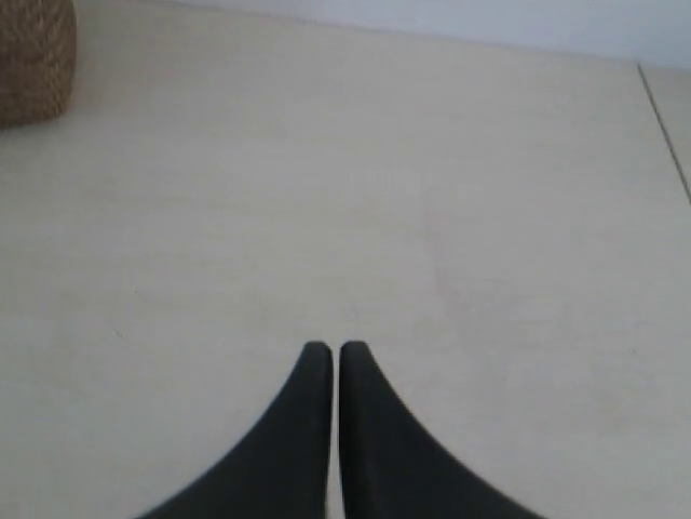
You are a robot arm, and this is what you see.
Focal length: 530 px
**Question:** Which of these two is further from the camera: the spot at [30, 195], the spot at [540, 452]?
**Answer:** Farther: the spot at [30, 195]

**Question:** Tell me how far into the scene the spot at [534, 67] sits, measured from the camera.
**Answer:** 57.6 centimeters or so.

**Question:** Which of these two is further from the camera: the spot at [52, 125], the spot at [687, 439]?
**Answer:** The spot at [52, 125] is the farther one.

**Question:** Does the spot at [421, 331] fall at a range of less than 66 centimeters from the camera? Write 1 for yes and 0 for no.
**Answer:** 1

**Question:** Report the point-to-point distance between the spot at [421, 331] and the spot at [534, 67].
**Answer:** They're about 34.4 centimeters apart.

**Question:** Can you tell if the spot at [607, 372] is more than 80 centimeters away from the camera? Write 1 for yes and 0 for no.
**Answer:** 0

**Question:** What distance is there between the spot at [52, 125] and the spot at [30, 195]?
**Answer:** I'd say 7.2 centimeters.

